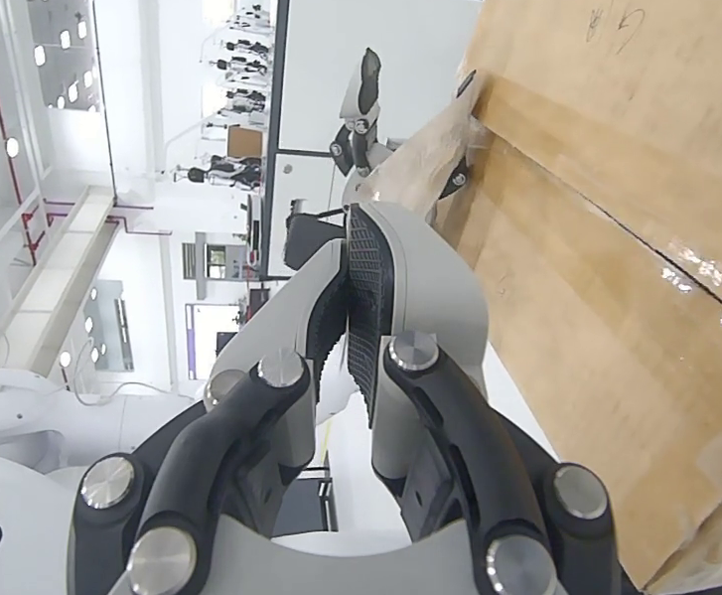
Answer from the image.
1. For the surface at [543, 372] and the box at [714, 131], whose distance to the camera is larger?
The surface at [543, 372]
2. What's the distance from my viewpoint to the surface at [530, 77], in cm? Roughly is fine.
27 centimeters
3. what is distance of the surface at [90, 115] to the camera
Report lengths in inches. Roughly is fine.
224 inches
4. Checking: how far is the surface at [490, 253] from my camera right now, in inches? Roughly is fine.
13 inches
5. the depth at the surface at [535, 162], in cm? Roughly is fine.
27 centimeters
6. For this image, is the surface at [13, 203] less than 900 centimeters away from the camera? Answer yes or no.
Yes
